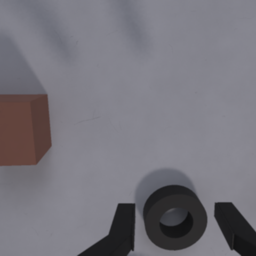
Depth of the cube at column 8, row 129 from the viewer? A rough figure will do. Maybe 180 mm.
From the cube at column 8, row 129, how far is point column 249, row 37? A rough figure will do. Roughly 207 mm.
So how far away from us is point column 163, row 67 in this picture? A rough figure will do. 219 mm.
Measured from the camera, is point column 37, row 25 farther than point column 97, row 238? No.
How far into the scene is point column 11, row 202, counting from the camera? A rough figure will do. That's 243 mm.
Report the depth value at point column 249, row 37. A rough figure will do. I'd say 216 mm.
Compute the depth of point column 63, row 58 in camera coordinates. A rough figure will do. 214 mm or so.
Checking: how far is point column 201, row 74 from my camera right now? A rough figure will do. Depth: 222 mm.
